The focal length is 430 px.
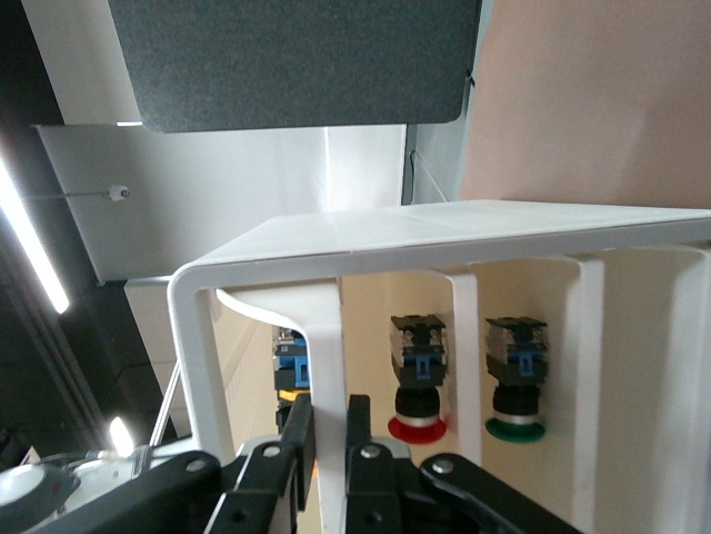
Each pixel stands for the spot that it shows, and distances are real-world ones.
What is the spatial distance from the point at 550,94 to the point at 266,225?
29.9 centimetres

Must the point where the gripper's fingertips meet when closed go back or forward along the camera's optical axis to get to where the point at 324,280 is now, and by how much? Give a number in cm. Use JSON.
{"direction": "forward", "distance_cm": 4.3}

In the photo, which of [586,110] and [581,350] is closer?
[581,350]

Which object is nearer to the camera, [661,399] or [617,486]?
[661,399]

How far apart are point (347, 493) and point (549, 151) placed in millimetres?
410

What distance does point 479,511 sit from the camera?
9.4 cm

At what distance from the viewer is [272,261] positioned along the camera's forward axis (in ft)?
0.65

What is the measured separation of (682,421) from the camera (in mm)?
249

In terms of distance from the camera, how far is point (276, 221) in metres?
0.42

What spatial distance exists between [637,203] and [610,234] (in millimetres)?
137

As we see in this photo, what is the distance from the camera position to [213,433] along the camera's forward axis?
0.691ft

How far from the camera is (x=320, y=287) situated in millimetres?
199

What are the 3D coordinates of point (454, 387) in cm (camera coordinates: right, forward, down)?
(5.1, 22.7, 6.1)

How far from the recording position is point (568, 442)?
9.72 inches

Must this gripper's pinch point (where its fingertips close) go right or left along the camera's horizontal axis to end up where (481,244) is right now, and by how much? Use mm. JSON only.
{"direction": "right", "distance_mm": 67}

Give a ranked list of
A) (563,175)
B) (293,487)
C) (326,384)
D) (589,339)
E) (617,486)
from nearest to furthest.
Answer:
(293,487) → (326,384) → (589,339) → (617,486) → (563,175)

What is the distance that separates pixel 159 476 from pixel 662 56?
358 millimetres

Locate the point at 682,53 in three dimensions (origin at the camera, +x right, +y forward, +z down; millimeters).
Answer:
(200, 264, -134)

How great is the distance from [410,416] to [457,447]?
0.146 ft

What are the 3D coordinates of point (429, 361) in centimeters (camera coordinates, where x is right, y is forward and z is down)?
(4.4, 26.7, 5.5)

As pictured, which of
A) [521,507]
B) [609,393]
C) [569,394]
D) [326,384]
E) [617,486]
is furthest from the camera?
[617,486]

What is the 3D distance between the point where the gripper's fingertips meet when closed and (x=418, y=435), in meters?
0.13

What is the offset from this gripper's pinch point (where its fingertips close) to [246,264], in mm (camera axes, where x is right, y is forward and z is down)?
(-41, 32, -66)

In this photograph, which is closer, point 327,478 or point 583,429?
point 327,478

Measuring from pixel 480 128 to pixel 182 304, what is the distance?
51.0cm

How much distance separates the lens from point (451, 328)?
8.99 inches

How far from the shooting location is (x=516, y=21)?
0.47 meters
